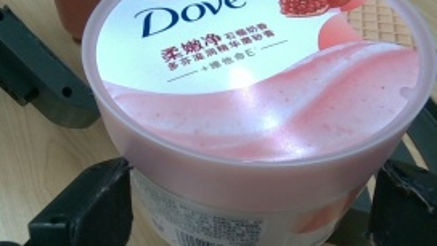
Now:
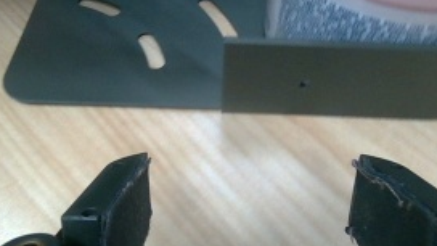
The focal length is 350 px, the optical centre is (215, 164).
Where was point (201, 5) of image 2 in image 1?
hidden
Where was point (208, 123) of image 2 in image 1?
hidden
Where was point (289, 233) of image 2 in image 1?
out of view
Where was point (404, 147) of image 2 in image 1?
out of view
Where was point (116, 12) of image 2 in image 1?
hidden
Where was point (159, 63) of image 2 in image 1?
hidden
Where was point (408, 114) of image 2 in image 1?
out of view
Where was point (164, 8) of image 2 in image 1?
hidden
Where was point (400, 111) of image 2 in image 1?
out of view
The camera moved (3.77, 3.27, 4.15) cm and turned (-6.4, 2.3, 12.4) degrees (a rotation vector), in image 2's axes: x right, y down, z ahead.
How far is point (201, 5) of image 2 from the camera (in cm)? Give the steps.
In image 1: hidden, so can't triangulate
Depth by eye ≈ 18.9 cm
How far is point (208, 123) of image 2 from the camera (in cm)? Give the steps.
In image 1: hidden, so can't triangulate
Depth by eye ≈ 15.3 cm
